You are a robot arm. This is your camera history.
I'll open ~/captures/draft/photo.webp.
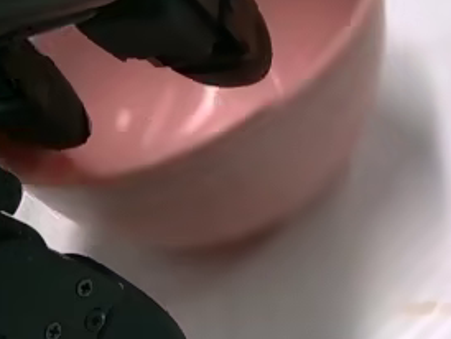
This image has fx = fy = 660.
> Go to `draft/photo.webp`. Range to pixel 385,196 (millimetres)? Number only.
197
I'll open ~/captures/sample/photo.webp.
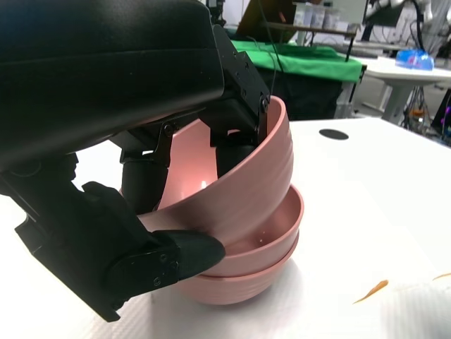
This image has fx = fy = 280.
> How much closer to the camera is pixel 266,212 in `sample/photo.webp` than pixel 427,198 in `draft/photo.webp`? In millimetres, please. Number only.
48
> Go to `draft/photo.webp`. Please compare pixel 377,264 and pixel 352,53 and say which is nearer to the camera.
pixel 352,53
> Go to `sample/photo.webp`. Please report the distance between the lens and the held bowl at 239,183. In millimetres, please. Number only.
124
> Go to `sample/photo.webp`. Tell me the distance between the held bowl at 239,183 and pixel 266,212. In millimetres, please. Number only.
29
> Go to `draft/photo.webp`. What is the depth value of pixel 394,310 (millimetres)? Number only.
171
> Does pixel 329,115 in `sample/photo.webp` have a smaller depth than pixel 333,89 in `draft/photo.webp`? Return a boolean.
false
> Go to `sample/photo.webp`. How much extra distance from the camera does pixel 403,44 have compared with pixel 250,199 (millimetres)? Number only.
2461
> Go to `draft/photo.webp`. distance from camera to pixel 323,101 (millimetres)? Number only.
154
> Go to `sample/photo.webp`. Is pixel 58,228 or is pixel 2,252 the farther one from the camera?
pixel 2,252
